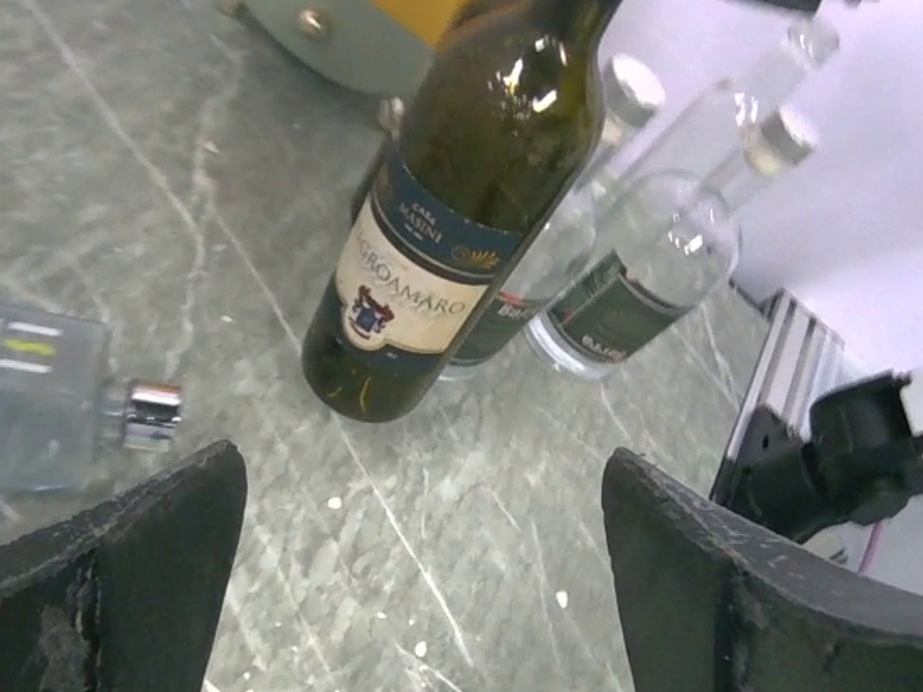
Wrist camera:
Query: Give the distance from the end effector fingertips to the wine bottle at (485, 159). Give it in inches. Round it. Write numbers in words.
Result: six inches
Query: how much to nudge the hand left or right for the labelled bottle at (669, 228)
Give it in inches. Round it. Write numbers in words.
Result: right: six inches
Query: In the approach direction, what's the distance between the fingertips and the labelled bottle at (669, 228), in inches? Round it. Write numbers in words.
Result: eleven inches
